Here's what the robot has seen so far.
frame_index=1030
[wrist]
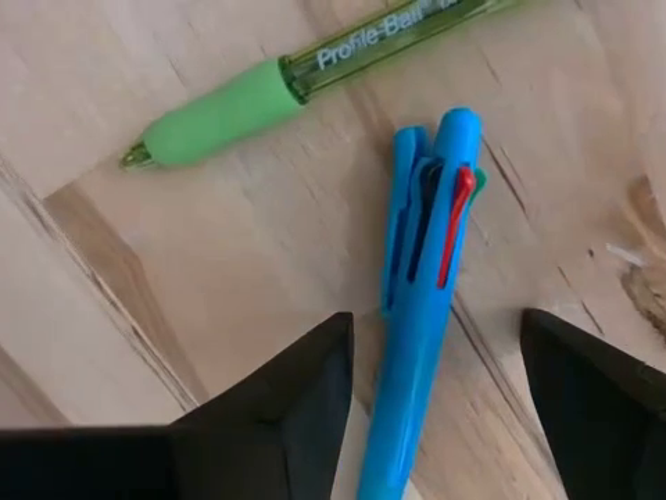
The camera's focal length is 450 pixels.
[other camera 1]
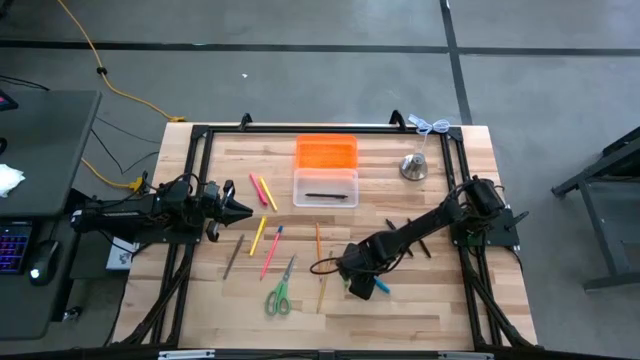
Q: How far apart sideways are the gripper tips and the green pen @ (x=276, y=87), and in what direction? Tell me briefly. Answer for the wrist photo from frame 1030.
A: Around 1.3 in to the left.
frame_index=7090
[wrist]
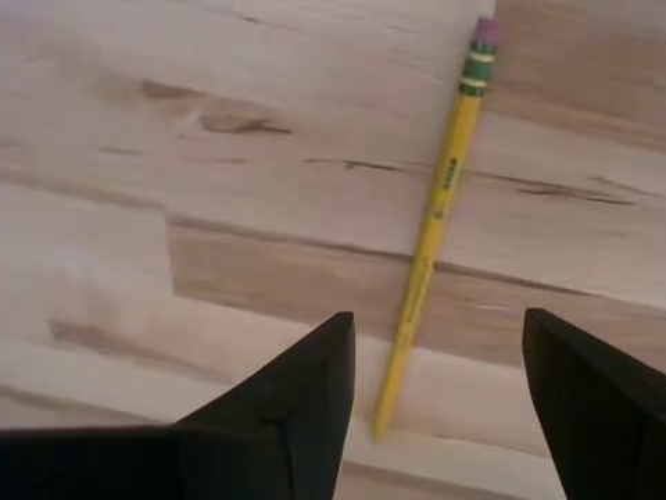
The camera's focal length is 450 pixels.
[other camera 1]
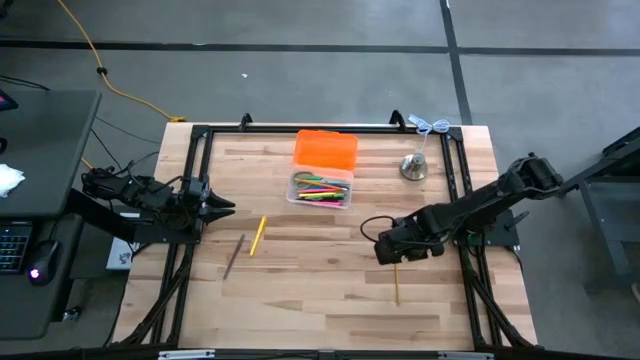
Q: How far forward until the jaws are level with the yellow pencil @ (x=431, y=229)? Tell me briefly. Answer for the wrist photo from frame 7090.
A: About 2.1 in.
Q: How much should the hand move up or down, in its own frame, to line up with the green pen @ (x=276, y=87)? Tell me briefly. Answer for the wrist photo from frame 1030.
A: Roughly 2.2 in up.
